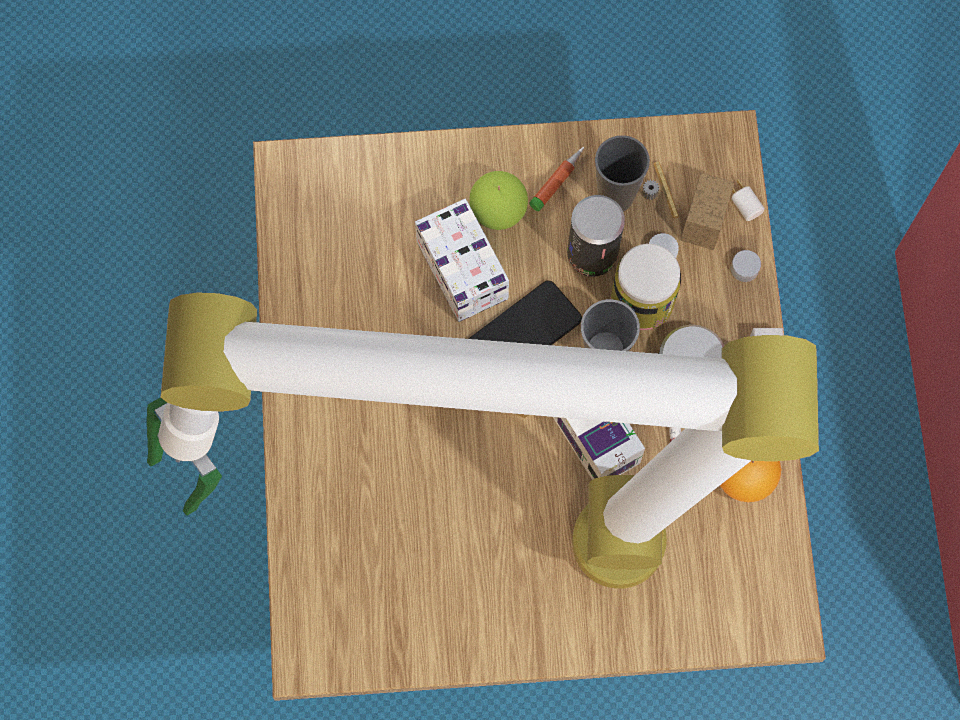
Can you tell how far the can at (595, 235) is from the camera? 7 feet
Less than 4.2 feet between the lens and the marker at (555, 181)? Yes or no? No
The jar at (648, 283) — depth? 7 feet
What's the distance to the cup at (610, 326) from the camera position? 8 feet
Range to point (499, 219)? 8 feet
Which of the two, point (924, 129) or point (478, 366), is further from the camera? Point (924, 129)
Point (380, 375) closer than point (123, 571)? Yes or no? Yes
Depth reading at point (535, 307)? 8 feet
